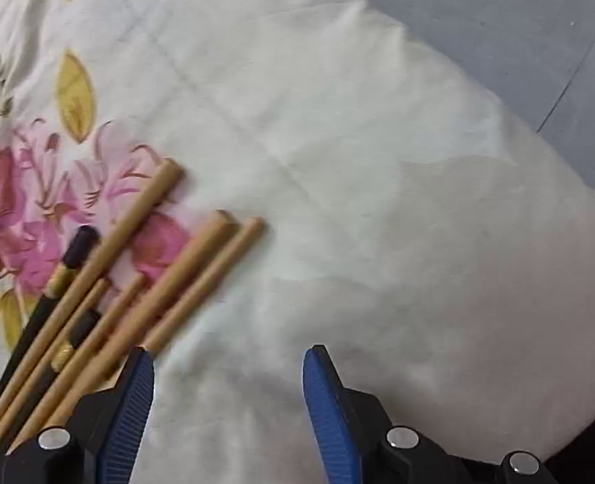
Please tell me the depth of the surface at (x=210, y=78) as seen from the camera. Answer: 5.8 inches
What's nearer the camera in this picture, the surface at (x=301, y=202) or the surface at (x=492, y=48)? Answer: the surface at (x=301, y=202)
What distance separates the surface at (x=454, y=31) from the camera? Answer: 16.3 inches
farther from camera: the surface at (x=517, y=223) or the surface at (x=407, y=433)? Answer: the surface at (x=517, y=223)
